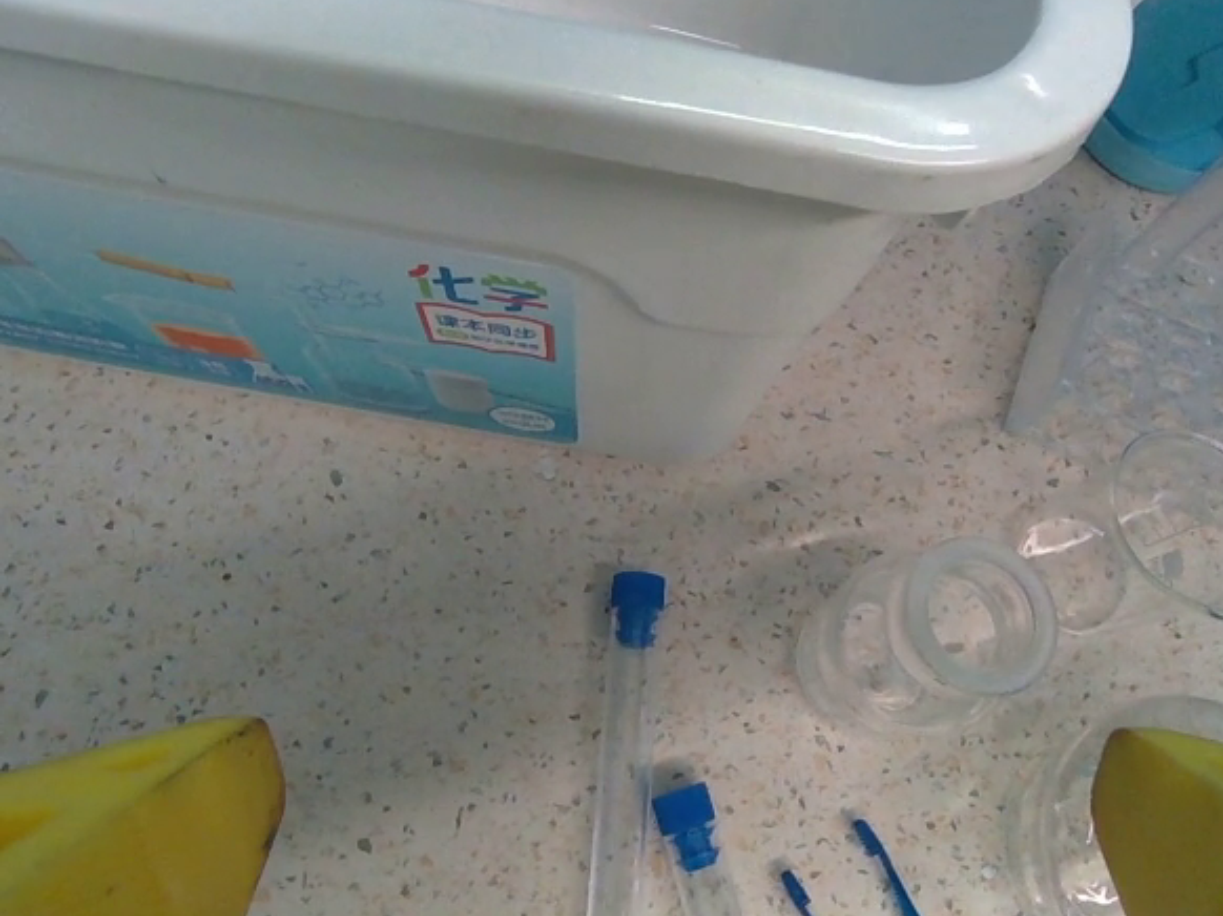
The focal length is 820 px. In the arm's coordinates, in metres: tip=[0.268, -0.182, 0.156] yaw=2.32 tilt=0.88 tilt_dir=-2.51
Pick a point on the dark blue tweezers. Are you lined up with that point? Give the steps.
Dark blue tweezers: at (906, 910)
Spot straight below the gripper: (610, 795)
Gap right in the picture ≈ 0.080 m
Gap up in the picture ≈ -0.029 m
Picture right, in the arm's axes = (cos(yaw), sin(yaw)) = (cos(2.32), sin(2.32)) = (-0.681, 0.732)
Picture up, in the arm's axes = (-sin(yaw), cos(yaw)) = (-0.732, -0.681)
Move = gap right × picture right + gap up × picture up = 0.080 × (-0.681, 0.732) + (-0.029) × (-0.732, -0.681) = (-0.033, 0.078) m
Target = tip + move = (0.268, -0.182) + (-0.033, 0.078) = (0.235, -0.104) m
Distance to move = √((-0.033)² + 0.078²) = 0.085 m
Lined up (within 0.02 m)? 0.085 ≥ 0.02, so no
